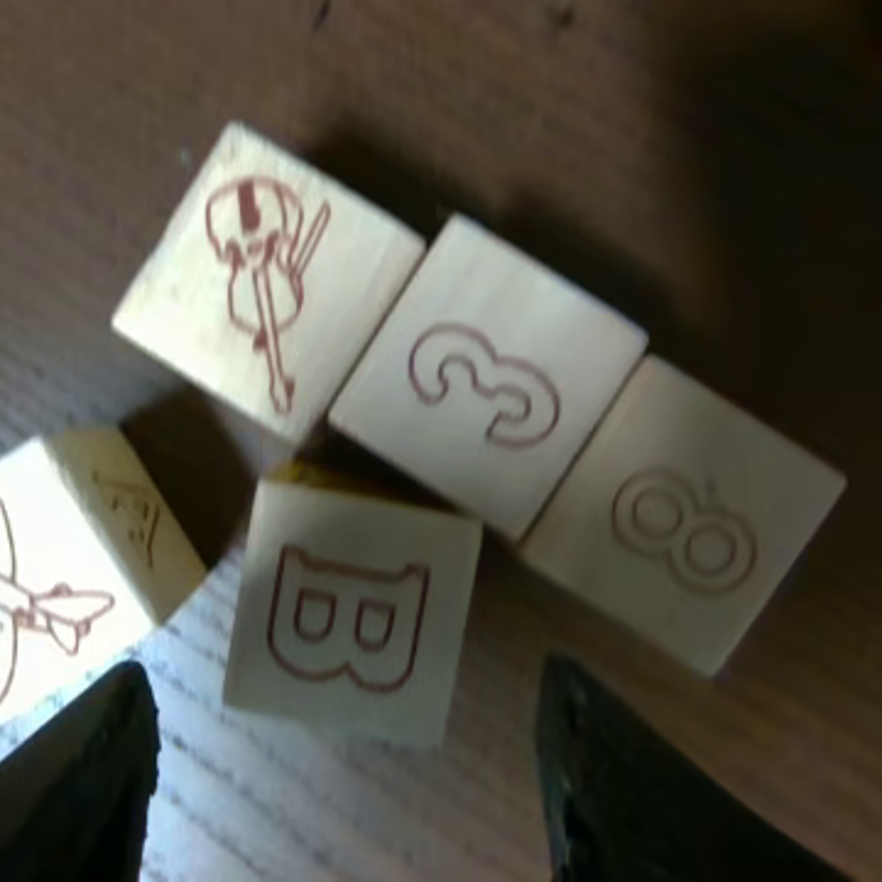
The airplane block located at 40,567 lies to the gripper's left.
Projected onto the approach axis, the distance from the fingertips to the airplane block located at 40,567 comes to 1.6 cm.
